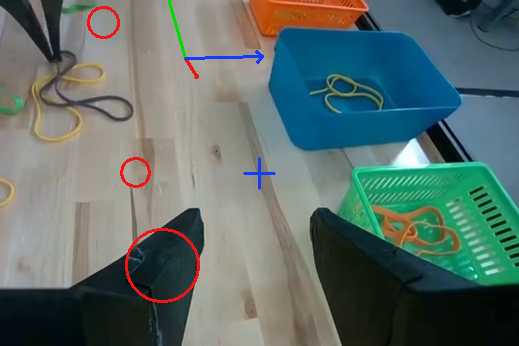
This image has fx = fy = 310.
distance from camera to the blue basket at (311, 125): 30.1cm
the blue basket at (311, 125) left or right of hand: right
